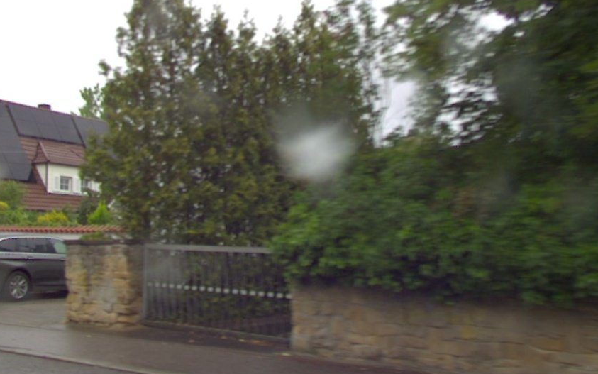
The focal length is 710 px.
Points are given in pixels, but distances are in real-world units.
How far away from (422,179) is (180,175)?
4682 millimetres

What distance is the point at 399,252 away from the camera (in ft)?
22.7

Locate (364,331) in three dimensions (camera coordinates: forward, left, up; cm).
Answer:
(765, -69, -151)

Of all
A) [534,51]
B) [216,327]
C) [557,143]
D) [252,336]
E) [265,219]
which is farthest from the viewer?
[265,219]

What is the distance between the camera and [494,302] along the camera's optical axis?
22.4 ft

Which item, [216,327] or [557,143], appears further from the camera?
[216,327]

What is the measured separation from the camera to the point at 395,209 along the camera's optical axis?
7.30 m

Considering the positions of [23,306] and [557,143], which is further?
[23,306]

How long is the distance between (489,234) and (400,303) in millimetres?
1432

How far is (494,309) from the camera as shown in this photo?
22.3 ft

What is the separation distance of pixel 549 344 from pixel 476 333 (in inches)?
25.6

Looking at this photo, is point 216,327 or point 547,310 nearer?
point 547,310

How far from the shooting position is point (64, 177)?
41762mm

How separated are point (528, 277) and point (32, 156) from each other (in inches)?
1558

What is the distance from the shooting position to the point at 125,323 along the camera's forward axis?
33.2 feet

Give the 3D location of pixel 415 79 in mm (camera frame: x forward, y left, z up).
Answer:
(8482, -1328, 1200)

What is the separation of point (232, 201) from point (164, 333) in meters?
2.62

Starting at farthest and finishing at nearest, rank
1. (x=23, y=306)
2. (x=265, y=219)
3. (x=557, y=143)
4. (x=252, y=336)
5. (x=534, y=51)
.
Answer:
1. (x=23, y=306)
2. (x=265, y=219)
3. (x=252, y=336)
4. (x=557, y=143)
5. (x=534, y=51)

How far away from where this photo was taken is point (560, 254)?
6.12m

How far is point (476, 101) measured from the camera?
277 inches

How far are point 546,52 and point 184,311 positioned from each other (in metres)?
6.63

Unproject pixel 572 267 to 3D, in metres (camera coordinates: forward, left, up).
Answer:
(6.13, -2.26, -0.66)

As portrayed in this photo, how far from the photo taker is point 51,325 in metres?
10.9
